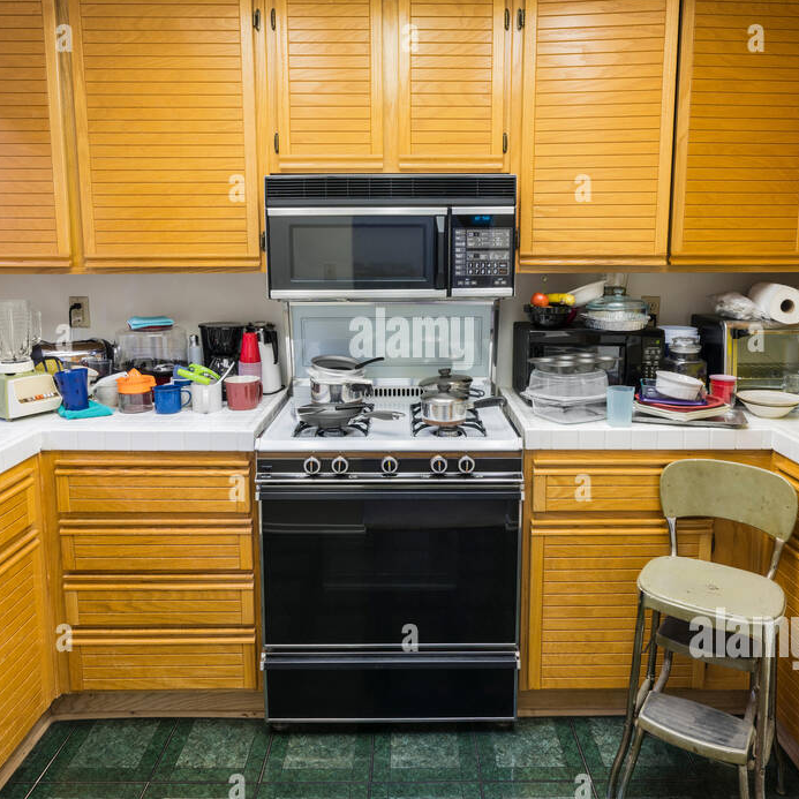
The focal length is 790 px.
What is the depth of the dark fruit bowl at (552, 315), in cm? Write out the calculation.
Edge pixels: (527, 316), (577, 314)
True size ≈ 17.4 cm
Size in pixels = sqrt((577 - 527)^2 + (316 - 314)^2) = 50 px
Depth = focal length * true size / size in pixels = 790 * 17.4 / 50 = 274.9 cm
